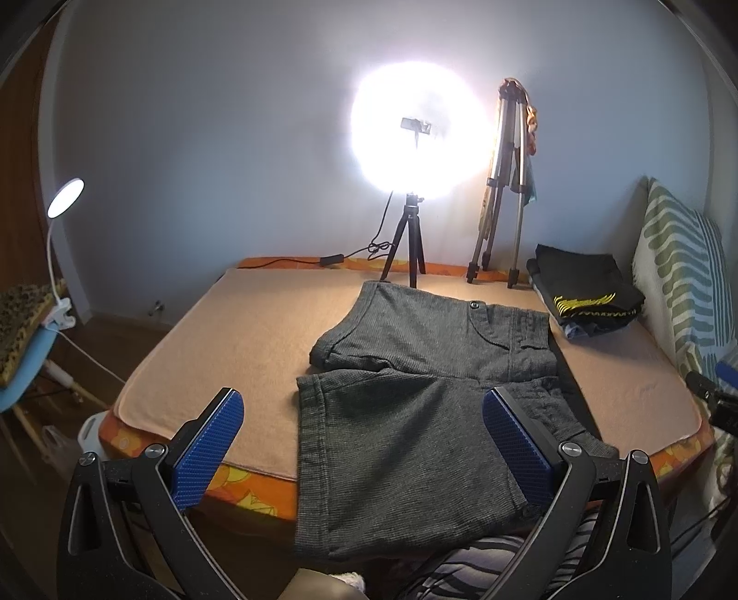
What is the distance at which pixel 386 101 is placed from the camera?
0.539 meters

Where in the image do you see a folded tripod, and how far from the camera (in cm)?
[503,185], 55.9 cm

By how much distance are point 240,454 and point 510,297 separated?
633 mm

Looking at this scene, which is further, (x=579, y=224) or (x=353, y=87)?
(x=579, y=224)

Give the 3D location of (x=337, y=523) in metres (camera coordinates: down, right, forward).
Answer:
(0.209, -0.026, 0.217)

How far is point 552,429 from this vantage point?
0.974 ft

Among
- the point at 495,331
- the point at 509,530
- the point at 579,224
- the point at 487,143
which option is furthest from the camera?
the point at 579,224

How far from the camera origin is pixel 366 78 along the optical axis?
515mm

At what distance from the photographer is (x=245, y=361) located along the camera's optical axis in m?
0.430

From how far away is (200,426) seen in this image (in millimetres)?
79

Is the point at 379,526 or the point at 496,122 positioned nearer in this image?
the point at 379,526

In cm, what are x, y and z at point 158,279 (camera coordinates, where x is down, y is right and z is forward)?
(-11.3, -81.9, 91.5)

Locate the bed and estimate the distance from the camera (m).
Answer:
[240, 333], 0.495 m

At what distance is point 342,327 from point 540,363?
32.8 centimetres

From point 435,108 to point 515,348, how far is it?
0.555 metres

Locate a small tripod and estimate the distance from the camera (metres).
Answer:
(413, 219), 0.582 metres

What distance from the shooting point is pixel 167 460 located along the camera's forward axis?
60 mm

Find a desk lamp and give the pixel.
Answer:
[65,203]

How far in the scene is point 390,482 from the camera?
0.259 m

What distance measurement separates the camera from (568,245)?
680 millimetres

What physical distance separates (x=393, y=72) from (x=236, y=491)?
0.823 metres
